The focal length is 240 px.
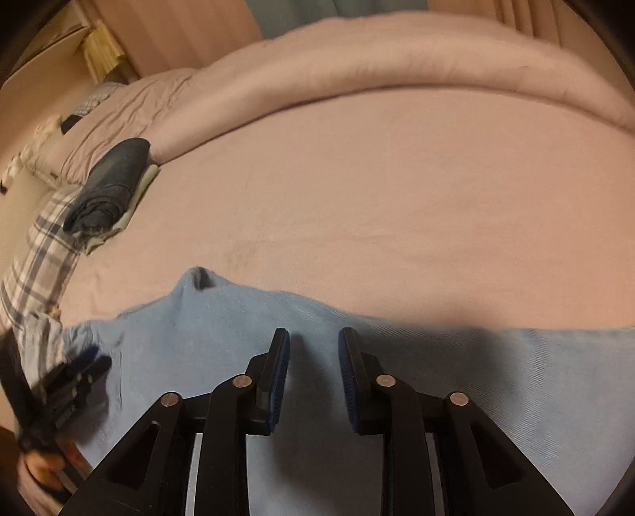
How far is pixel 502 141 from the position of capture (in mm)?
166

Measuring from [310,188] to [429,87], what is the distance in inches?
10.44

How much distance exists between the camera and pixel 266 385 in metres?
0.073

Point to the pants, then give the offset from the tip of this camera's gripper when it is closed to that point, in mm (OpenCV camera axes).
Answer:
[496,377], offset (77, 11, -50)

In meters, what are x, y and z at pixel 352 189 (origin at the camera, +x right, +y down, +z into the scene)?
(0.026, -0.062, 0.182)

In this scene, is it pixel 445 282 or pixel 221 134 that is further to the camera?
pixel 221 134

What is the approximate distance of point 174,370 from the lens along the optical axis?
0.130 metres

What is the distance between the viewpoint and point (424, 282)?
0.128 metres

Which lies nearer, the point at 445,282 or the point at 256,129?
the point at 445,282

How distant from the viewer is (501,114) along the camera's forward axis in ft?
0.618

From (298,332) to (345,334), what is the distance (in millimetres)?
29

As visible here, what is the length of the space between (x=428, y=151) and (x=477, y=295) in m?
0.137

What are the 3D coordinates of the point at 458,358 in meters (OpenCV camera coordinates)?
(0.062, 0.039, 0.090)

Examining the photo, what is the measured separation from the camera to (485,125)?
0.184m

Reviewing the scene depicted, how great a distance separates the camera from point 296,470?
0.278 ft

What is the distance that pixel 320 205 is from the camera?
0.183 metres

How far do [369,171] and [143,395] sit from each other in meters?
0.249
